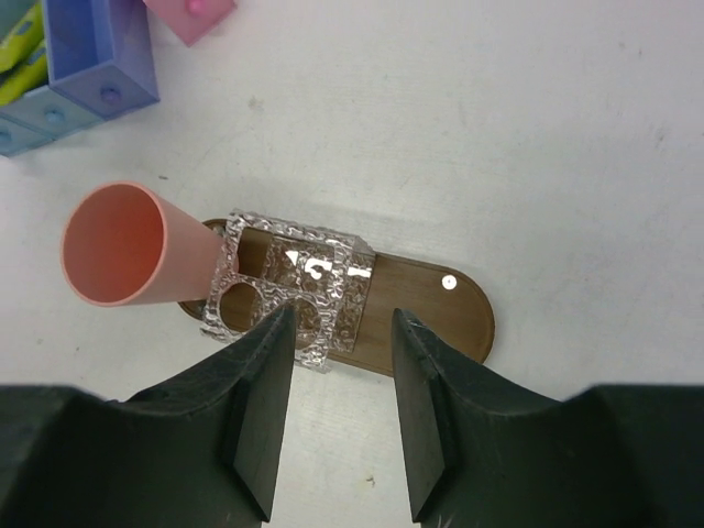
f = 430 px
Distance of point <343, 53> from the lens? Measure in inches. 17.5 in
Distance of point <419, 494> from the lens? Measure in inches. 3.7 in
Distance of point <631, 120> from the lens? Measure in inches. 14.6 in
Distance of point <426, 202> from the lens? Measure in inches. 15.9 in
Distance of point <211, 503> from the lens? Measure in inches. 2.7 in
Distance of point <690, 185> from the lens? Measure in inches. 13.9 in
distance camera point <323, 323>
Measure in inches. 11.8 in
